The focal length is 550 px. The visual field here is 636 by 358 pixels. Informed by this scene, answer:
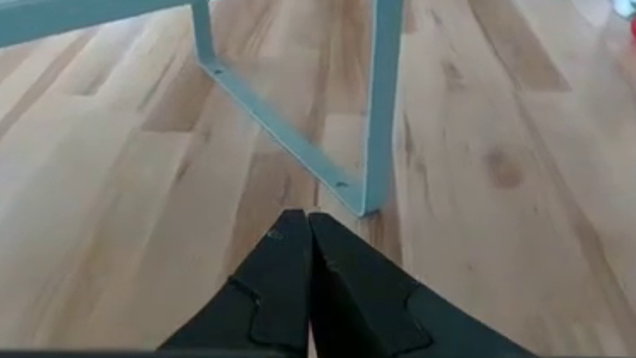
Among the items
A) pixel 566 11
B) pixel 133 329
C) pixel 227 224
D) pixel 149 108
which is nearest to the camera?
pixel 133 329

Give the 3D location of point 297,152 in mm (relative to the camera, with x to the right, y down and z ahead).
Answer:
(-14, -17, 352)

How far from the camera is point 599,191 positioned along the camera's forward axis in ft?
1.084

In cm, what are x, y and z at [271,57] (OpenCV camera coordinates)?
(-4.0, -10.4, 46.2)

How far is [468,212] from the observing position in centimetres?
31.4

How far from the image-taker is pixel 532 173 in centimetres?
34.4

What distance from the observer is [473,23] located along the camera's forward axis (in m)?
0.522

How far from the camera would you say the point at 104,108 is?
1.289 ft

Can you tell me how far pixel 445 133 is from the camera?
1.226 ft

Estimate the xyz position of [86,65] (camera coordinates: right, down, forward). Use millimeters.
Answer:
(-199, -97, 448)

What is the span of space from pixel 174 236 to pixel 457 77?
258 millimetres

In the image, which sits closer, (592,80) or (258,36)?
(592,80)

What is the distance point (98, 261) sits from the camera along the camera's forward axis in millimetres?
275

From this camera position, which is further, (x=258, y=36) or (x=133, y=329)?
(x=258, y=36)

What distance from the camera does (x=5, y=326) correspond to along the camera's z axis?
9.53 inches

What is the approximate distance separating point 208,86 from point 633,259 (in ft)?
0.963

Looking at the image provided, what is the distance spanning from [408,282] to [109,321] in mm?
207

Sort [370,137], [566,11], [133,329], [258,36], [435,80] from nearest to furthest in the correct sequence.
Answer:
1. [133,329]
2. [370,137]
3. [435,80]
4. [258,36]
5. [566,11]

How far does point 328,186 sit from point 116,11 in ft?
0.595

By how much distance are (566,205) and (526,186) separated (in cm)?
2.3

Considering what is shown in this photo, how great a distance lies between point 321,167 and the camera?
33.9 cm

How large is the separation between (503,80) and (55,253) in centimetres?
33.7

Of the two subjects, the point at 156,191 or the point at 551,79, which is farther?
the point at 551,79
